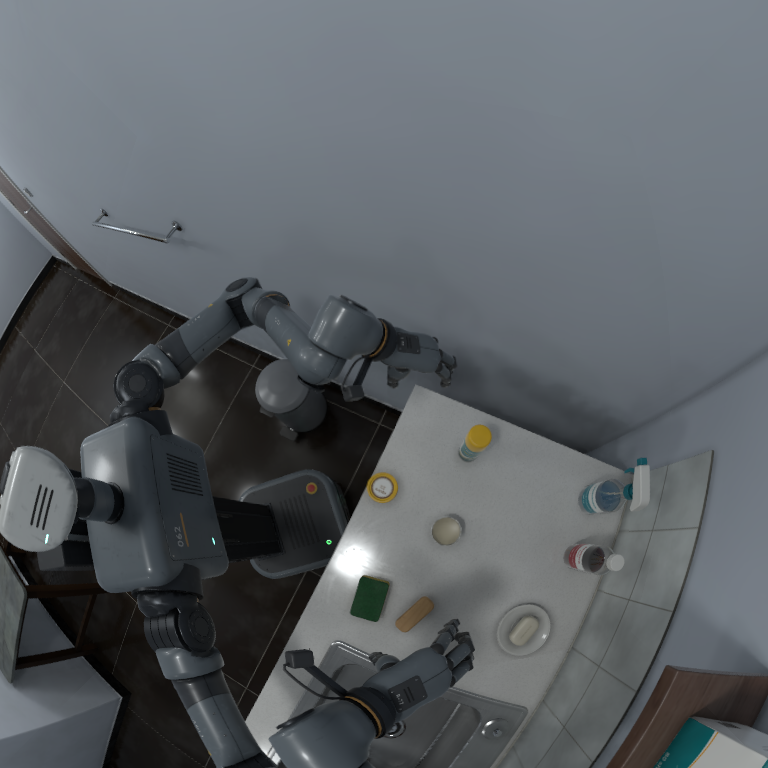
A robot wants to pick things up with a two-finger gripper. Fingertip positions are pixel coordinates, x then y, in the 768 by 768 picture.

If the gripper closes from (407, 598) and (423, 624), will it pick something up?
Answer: Yes

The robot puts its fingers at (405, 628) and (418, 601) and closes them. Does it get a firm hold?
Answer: No

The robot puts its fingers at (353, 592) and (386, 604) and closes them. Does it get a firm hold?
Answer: Yes

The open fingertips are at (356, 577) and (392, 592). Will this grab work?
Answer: Yes

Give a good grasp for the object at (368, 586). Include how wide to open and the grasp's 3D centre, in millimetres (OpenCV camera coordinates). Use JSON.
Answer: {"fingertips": [[352, 591], [389, 602]], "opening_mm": 85, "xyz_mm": [-30, 468, 709]}

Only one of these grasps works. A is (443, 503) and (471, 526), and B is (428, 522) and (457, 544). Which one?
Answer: B

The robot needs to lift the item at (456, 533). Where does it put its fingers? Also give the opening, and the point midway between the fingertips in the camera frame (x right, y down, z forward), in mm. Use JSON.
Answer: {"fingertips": [[439, 548], [452, 513]], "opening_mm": 83, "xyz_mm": [136, 323, 751]}

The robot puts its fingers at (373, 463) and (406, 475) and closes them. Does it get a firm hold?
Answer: No

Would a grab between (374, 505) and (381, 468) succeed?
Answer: Yes

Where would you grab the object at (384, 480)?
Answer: [[379, 469], [386, 506]]

